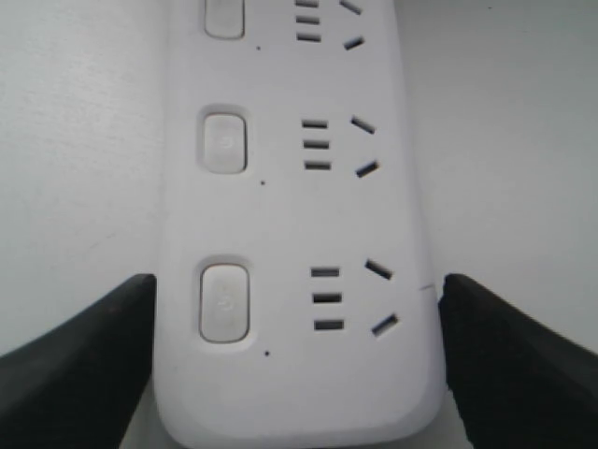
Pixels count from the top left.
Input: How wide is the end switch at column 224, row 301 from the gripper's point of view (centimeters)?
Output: Something like 1.1 centimeters.
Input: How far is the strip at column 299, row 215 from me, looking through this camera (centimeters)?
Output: That's 11.7 centimeters.
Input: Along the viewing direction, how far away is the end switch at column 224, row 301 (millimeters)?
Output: That's 108 millimeters.
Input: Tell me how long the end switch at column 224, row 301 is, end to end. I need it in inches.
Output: It's 0.7 inches long.
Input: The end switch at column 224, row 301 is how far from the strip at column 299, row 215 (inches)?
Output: 1.1 inches
